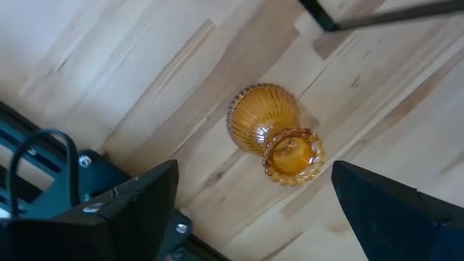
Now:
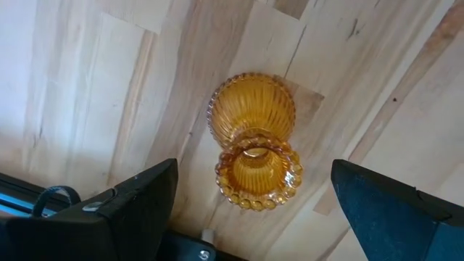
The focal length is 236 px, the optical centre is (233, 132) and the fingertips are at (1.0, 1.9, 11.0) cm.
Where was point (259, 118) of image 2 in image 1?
[281, 120]
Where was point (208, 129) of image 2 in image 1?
[225, 118]
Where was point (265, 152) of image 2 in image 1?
[296, 143]
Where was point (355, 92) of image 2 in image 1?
[341, 127]
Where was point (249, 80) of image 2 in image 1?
[274, 90]
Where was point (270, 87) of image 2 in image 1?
[291, 102]
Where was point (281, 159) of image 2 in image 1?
[309, 148]
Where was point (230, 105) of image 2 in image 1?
[255, 104]
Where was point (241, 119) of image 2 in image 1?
[265, 117]
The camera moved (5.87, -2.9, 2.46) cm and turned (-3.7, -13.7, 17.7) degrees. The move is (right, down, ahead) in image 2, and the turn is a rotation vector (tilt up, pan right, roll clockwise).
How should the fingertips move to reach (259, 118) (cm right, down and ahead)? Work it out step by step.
Same point in image 1: (281, 120)
Lens distortion: small
With the camera's turn undone = (281, 120) rotated by (3.7, 13.7, -17.7) degrees = (335, 79)
Shift in x = 335 - 259 = 76 px
Pixels from centre = 335 - 233 = 102 px
Depth = (focal length · move right - pixels from centre · move ahead) / shift = (236 · 5.87 - 102 · 2.46) / 76 = (1385.32 - 250.92) / 76 = 1134.4 / 76 = 14.9 cm
Right of the camera = (x - centre x) · depth / focal length = (259 - 233) · 14.9 / 236 = 1.6 cm
Down from the camera = (y - centre y) · depth / focal length = (118 - 132) · 14.9 / 236 = -0.9 cm
From the fingertips = (right, down, depth) - fingertips = (1.6, -0.9, 14.9) - (1.0, 1.9, 11.0) = (0.6, -2.8, 3.9) cm
Would closing now pinch that exact spot? no
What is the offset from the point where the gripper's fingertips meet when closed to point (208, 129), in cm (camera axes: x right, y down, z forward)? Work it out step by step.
Same point in image 1: (225, 118)
Lens distortion: small
With the camera's turn undone = (225, 118) rotated by (3.7, 13.7, -17.7) degrees = (275, 97)
Shift in x = 275 - 208 = 67 px
Pixels from centre = 275 - 233 = 42 px
Depth = (focal length · move right - pixels from centre · move ahead) / shift = (236 · 5.87 - 42 · 2.46) / 67 = (1385.32 - 103.32) / 67 = 1282 / 67 = 19.1 cm
Right of the camera = (x - centre x) · depth / focal length = (208 - 233) · 19.1 / 236 = -2.0 cm
Down from the camera = (y - centre y) · depth / focal length = (129 - 132) · 19.1 / 236 = -0.2 cm
From the fingertips = (right, down, depth) - fingertips = (-2.0, -0.2, 19.1) - (1.0, 1.9, 11.0) = (-3.0, -2.1, 8.1) cm
Would closing now pinch that exact spot? no
